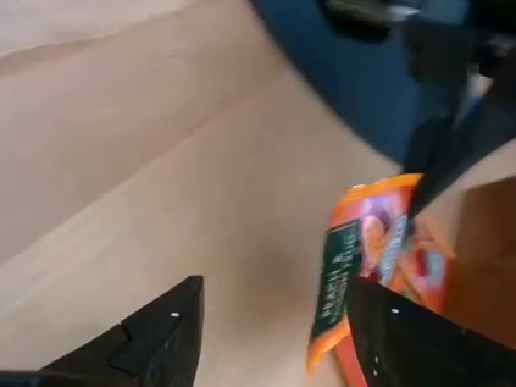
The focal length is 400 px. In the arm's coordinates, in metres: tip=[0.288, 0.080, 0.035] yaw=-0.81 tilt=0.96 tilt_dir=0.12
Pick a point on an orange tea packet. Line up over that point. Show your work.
Orange tea packet: pixel (366, 262)
Where the gripper would land: (181, 310)
Error right in the image ≈ 0.043 m
Error up in the image ≈ 0.015 m
Image right, in the arm's axes = (cos(yaw), sin(yaw)) = (cos(-0.81), sin(-0.81)) = (0.689, -0.724)
Image up, in the arm's axes = (-sin(yaw), cos(yaw)) = (0.724, 0.689)
Move = error right × image right + error up × image up = 0.043 × (0.689, -0.724) + 0.015 × (0.724, 0.689) = (0.040, -0.021) m
New position = tip + move = (0.288, 0.080) + (0.040, -0.021) = (0.328, 0.059) m
Distance to move = √(0.040² + (-0.021)²) = 0.045 m
Lined up before the move (within 0.02 m)? 0.045 ≥ 0.02, so no
